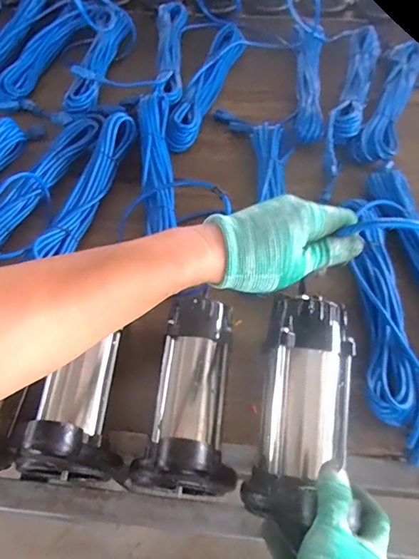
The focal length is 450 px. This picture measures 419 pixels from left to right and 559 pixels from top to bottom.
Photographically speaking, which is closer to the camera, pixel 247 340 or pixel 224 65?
pixel 247 340

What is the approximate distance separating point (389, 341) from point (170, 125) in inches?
20.84

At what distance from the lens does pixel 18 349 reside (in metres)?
0.312

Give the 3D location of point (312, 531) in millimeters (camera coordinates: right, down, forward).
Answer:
(81, 198, 351)

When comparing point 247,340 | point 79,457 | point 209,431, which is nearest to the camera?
point 79,457

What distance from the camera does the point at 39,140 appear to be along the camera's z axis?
0.871 meters

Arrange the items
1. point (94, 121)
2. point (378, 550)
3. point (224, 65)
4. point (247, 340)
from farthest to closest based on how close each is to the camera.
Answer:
1. point (224, 65)
2. point (94, 121)
3. point (247, 340)
4. point (378, 550)

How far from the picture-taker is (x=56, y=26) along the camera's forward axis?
0.985 meters

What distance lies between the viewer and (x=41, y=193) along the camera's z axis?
76.9 cm

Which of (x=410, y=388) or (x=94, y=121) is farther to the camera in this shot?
(x=94, y=121)

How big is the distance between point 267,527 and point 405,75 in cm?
83.9

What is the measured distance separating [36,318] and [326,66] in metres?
0.940

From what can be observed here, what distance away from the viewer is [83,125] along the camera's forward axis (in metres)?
0.837

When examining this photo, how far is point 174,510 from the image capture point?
1.798 feet

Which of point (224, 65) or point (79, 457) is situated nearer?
point (79, 457)

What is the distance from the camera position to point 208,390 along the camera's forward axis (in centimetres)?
54.9

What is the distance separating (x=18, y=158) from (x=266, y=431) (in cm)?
68.6

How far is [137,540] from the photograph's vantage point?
1.213 meters

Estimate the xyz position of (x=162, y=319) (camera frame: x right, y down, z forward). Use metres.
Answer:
(-0.068, 0.056, 0.637)

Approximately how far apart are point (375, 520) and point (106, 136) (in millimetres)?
683

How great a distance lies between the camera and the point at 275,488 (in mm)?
447

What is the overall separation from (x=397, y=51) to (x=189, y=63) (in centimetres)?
46.0

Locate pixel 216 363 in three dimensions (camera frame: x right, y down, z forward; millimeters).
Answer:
(9, 105, 560)
